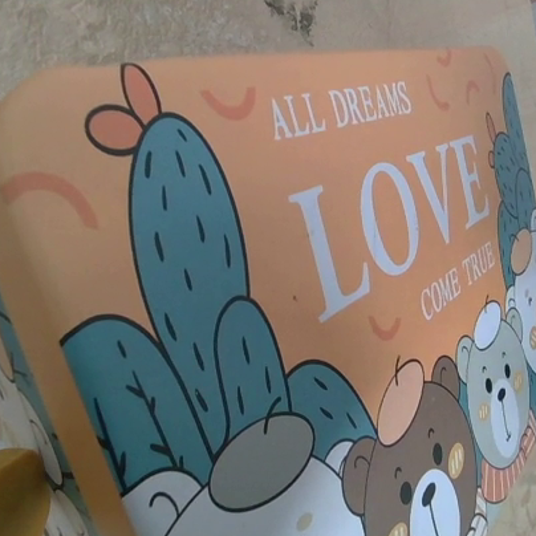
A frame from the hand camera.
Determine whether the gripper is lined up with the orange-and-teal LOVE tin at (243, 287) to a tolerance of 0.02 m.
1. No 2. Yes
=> 1. No
